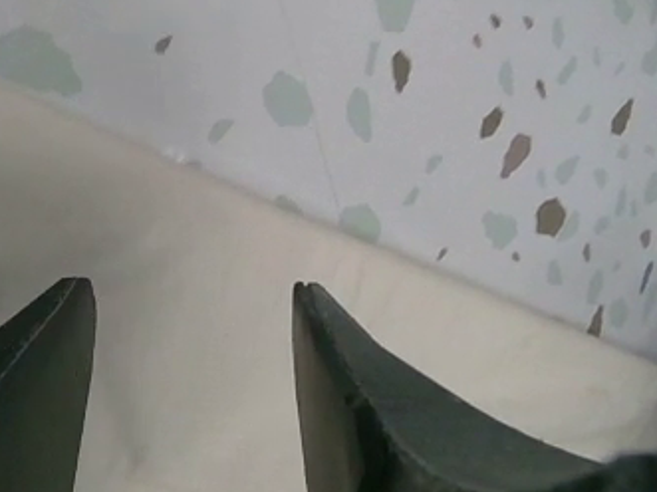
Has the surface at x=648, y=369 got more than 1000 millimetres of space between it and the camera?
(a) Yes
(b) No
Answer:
b
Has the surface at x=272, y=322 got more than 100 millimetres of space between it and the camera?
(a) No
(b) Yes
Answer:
b
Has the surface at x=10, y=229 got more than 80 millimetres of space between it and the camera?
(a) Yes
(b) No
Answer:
a
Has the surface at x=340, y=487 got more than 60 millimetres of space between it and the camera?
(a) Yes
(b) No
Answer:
a
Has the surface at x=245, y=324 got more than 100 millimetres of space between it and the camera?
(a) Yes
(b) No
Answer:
a
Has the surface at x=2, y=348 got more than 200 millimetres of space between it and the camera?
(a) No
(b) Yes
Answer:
a
